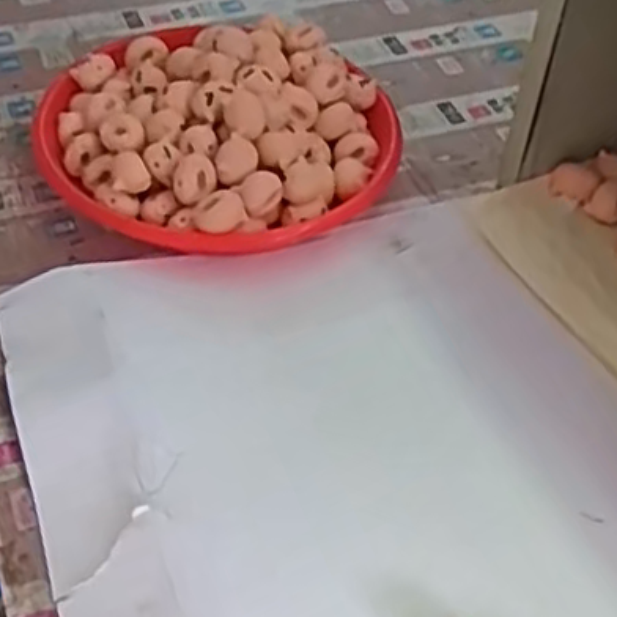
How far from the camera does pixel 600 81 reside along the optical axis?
585 millimetres

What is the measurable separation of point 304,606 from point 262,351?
0.150 metres

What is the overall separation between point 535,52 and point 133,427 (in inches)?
12.58

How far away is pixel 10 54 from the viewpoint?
72.0 cm

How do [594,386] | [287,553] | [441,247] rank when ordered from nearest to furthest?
1. [287,553]
2. [594,386]
3. [441,247]

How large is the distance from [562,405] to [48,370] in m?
0.279

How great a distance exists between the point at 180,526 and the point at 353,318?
0.544 feet

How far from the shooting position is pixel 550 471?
47.6 cm

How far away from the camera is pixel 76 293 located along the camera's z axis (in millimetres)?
528

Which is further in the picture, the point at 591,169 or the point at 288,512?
the point at 591,169

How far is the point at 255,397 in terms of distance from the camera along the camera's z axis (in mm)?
487

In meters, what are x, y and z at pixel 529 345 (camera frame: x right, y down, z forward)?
(0.126, 0.021, 0.527)

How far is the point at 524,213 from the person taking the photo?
592mm

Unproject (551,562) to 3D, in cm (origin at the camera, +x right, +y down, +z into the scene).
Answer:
(11.6, 12.1, 44.1)

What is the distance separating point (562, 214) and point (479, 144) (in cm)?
10.0

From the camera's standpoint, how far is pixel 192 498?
43.8 cm

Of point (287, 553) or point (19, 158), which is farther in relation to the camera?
point (19, 158)

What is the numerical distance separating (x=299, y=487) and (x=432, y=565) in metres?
0.073

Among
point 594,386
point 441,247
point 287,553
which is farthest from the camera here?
point 441,247

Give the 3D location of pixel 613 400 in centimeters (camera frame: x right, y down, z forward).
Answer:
(16.7, 5.0, 50.8)

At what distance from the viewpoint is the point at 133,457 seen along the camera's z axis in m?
0.449

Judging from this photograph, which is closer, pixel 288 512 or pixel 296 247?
pixel 288 512

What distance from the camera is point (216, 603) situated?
40.4 cm
